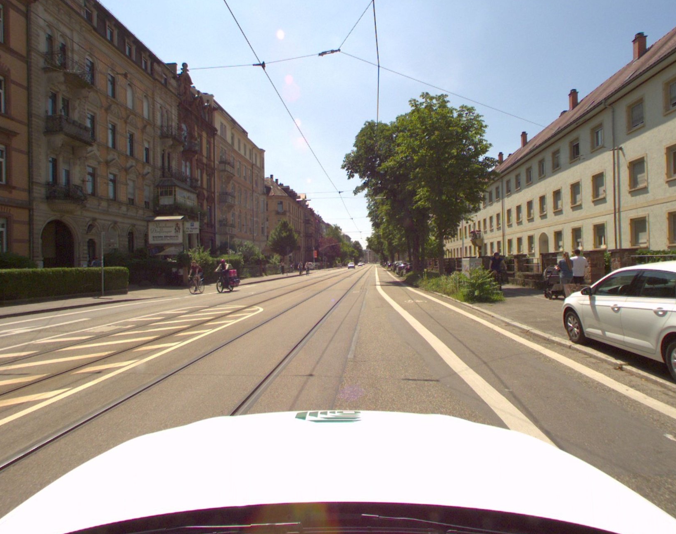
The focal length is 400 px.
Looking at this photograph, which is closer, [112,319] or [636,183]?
[112,319]

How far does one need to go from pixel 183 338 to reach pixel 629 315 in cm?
762

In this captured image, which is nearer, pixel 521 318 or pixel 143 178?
pixel 521 318

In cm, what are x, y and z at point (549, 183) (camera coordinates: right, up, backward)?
(1630, 640, -3157)

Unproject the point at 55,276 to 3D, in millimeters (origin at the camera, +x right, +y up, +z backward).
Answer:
(-11645, -383, -15973)

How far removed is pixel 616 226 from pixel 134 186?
32.7 m

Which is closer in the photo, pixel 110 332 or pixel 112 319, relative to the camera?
pixel 110 332

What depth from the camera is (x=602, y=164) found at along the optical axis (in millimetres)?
24309

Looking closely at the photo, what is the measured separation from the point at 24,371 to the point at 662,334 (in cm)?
873

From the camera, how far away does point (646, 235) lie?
2090 cm

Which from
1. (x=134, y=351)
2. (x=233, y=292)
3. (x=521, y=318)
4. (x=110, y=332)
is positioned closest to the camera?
(x=134, y=351)

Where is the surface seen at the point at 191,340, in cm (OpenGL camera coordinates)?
(-295, -144, -792)

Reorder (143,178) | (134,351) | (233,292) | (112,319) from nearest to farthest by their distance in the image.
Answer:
(134,351)
(112,319)
(233,292)
(143,178)

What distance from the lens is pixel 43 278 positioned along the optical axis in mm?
15448

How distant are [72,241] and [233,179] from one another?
29876 mm

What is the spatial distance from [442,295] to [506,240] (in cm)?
2898

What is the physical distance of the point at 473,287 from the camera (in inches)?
569

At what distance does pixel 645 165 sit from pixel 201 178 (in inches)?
1493

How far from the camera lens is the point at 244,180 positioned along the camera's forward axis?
57008mm

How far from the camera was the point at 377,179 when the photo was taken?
3479cm

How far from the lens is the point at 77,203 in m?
22.8

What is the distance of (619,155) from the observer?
74.5 ft

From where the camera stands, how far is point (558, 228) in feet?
99.6
